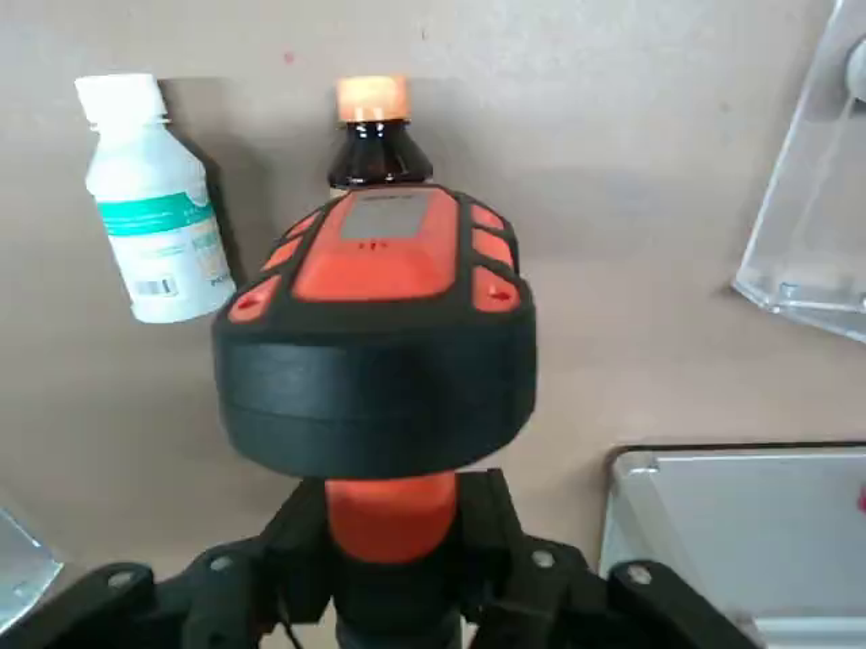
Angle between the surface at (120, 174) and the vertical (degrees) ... 66
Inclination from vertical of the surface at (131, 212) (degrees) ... 86
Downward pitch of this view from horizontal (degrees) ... 65
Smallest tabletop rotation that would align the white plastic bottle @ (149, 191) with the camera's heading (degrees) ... 8
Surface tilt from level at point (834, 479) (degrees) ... 89
